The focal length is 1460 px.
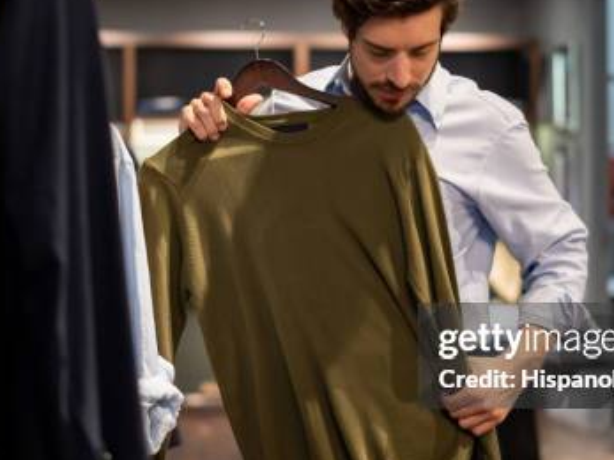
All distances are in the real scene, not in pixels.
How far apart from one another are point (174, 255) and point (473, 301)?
0.43 m

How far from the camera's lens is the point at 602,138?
6.81 metres

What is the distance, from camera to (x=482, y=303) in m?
2.08

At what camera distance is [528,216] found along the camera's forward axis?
207cm

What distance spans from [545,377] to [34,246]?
1.25 m

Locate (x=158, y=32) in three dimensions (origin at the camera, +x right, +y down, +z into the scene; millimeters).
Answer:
(-483, -641, 4745)

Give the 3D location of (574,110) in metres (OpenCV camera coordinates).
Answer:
(1.18, -0.53, 6.44)

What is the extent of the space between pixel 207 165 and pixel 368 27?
308 mm

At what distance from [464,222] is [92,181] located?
2.82ft

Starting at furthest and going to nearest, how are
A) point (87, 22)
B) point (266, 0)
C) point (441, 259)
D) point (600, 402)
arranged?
1. point (266, 0)
2. point (600, 402)
3. point (441, 259)
4. point (87, 22)

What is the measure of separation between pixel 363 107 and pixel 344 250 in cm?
20

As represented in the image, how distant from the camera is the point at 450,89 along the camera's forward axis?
2147mm

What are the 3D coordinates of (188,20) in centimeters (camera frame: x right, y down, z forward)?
(-35, -62, 432)

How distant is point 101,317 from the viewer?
134 centimetres

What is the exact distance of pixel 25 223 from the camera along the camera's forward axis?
125 centimetres

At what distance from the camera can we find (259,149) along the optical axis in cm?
208

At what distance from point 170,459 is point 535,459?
1.67 m

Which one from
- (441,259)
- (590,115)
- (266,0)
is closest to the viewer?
(441,259)

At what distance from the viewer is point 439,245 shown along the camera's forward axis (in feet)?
6.58

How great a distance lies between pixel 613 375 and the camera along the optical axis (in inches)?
98.4

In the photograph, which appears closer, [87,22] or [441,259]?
[87,22]

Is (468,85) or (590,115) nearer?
(468,85)
